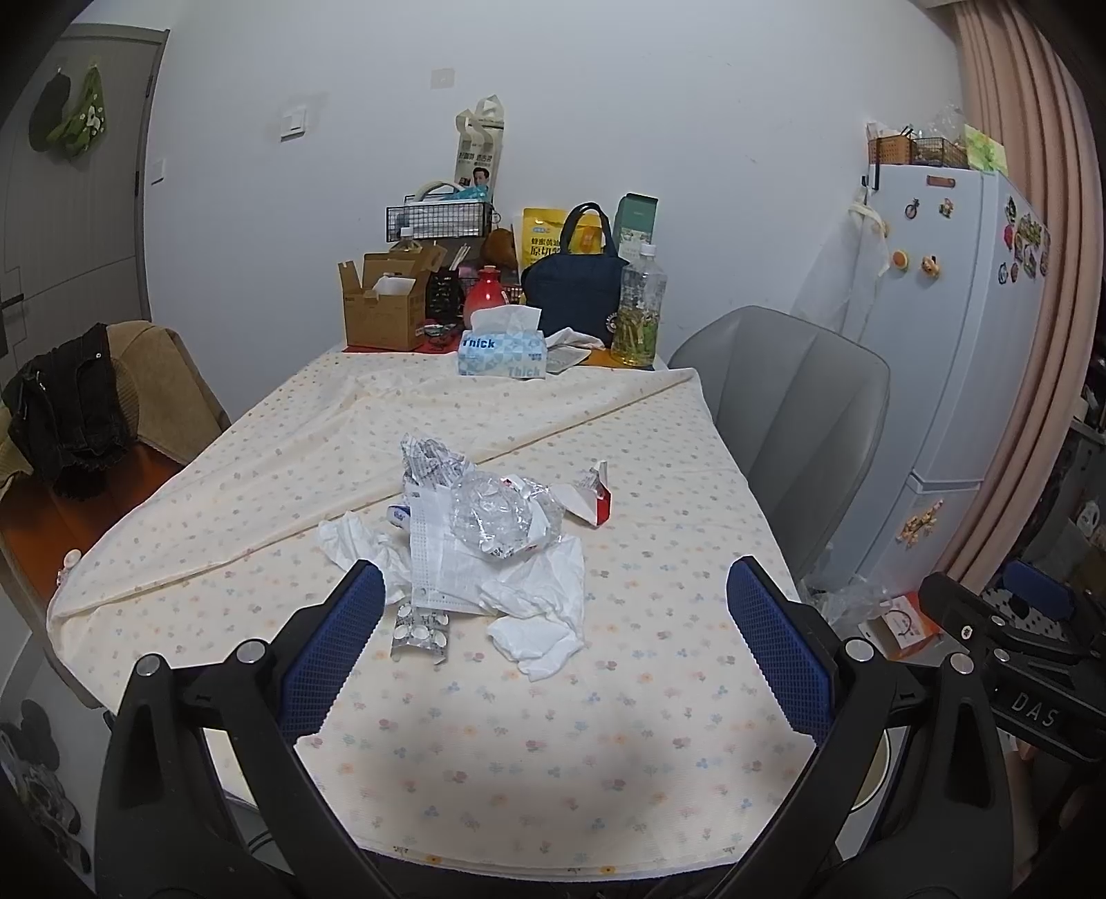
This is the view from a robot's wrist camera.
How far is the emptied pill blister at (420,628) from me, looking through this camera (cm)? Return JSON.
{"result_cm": 24.3}
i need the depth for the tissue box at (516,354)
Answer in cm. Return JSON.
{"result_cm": 63.2}
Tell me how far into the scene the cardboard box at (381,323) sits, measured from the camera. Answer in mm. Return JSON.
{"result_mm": 735}
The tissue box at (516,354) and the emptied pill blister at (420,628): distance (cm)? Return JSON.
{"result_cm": 46.5}
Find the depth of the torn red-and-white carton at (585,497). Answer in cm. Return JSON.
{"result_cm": 37.9}
